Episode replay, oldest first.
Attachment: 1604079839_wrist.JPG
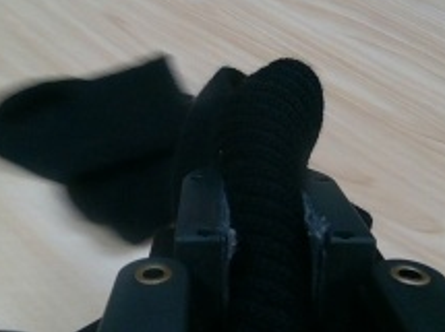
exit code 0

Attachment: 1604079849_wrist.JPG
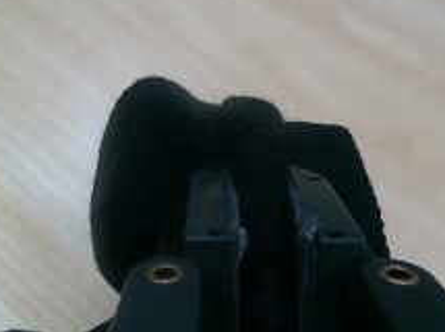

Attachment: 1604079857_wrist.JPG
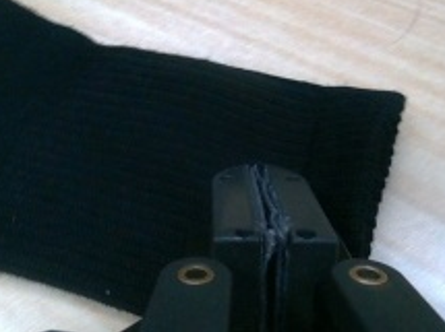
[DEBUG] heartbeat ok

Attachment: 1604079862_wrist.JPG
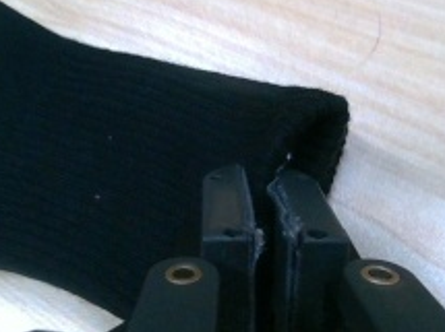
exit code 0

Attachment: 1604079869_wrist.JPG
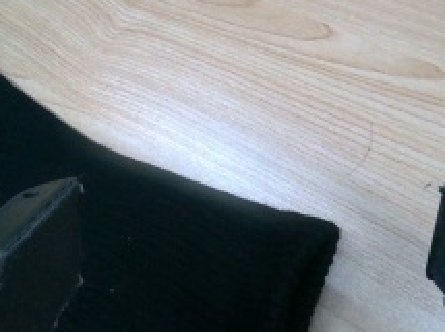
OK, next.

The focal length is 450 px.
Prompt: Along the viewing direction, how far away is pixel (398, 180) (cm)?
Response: The depth is 16.4cm.

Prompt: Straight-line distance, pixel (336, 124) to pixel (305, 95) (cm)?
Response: About 1.9cm, straight-line.

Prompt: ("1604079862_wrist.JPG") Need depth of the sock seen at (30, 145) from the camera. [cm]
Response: Estimated at 14.4cm.

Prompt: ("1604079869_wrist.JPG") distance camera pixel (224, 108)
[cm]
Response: Its depth is about 18.9cm.

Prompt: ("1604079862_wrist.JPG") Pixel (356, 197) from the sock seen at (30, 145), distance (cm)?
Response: I'd say 10.4cm.

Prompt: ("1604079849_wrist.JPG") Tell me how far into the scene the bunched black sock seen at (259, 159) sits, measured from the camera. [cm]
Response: 9.6cm, roughly.

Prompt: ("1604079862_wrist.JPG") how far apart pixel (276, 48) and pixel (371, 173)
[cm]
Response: Somewhere around 5.8cm.

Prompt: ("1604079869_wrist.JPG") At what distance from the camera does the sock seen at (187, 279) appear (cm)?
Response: I'd say 13.4cm.

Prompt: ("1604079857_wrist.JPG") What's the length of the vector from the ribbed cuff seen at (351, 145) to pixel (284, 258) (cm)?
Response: Around 3.4cm, point to point.

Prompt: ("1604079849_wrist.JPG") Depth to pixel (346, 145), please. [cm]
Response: Depth: 10.9cm.

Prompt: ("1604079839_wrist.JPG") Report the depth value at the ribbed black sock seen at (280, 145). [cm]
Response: It's 10.0cm away.

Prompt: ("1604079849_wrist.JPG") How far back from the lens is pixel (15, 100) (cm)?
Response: It's roughly 20.9cm from the lens.

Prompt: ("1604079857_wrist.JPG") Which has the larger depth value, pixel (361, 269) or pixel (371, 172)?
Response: It's pixel (371, 172).

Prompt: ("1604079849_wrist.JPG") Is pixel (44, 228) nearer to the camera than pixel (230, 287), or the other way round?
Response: Pixel (230, 287).

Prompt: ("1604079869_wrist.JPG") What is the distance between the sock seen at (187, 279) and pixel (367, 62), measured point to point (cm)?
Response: Just about 12.3cm.

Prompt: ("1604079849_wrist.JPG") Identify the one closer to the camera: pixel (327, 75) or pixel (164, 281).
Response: Pixel (164, 281), by the look of it.

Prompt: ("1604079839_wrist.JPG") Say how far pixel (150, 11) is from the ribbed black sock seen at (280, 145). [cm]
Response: Looks like 26.5cm.

